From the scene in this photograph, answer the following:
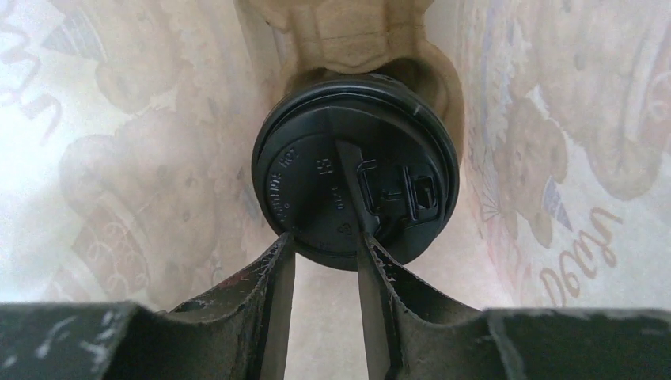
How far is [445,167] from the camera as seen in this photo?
0.485ft

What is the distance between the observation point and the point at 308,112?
0.462 ft

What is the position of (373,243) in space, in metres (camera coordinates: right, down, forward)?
(0.014, 0.019, 0.126)

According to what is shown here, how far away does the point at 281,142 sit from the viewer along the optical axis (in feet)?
0.48

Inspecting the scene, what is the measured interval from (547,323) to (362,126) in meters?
0.11

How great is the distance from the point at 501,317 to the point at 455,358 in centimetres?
1.2

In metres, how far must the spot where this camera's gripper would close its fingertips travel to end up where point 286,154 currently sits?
0.04

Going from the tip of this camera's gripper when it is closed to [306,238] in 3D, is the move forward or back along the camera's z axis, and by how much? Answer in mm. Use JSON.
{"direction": "forward", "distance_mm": 20}

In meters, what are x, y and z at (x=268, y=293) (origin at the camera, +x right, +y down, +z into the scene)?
(-0.018, 0.027, 0.090)

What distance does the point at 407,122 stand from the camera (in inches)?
5.47

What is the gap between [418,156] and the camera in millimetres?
142

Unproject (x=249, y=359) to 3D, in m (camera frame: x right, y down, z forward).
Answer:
(-0.017, 0.032, 0.066)

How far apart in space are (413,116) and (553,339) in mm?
118

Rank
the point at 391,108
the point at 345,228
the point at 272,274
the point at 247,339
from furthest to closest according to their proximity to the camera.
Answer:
1. the point at 345,228
2. the point at 391,108
3. the point at 272,274
4. the point at 247,339

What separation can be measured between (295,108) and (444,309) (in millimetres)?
104

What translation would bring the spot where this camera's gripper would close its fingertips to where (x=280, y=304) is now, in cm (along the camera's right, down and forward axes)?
(-1.3, 1.4, -4.4)

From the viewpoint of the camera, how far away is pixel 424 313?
0.07m

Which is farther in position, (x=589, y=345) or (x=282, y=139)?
(x=282, y=139)

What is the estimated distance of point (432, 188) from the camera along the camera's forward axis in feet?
0.48

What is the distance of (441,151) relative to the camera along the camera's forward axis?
145mm

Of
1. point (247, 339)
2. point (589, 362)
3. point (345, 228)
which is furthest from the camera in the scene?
point (345, 228)

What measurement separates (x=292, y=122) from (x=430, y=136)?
58mm

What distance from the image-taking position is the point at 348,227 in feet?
0.53

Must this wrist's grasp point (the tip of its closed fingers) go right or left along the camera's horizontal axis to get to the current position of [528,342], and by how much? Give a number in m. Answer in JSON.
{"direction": "right", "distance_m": 0.022}

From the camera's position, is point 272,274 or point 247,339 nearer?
point 247,339

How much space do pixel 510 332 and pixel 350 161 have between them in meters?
0.12

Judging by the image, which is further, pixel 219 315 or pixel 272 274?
pixel 272 274
